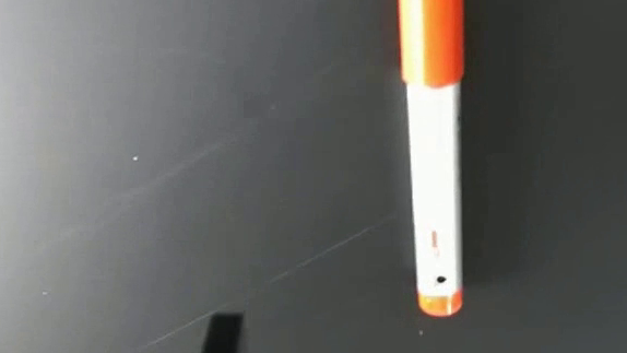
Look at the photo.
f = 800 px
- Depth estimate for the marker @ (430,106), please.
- 25.2 centimeters.
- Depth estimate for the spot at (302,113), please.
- 27.3 centimeters.
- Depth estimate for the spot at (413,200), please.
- 27.7 centimeters.
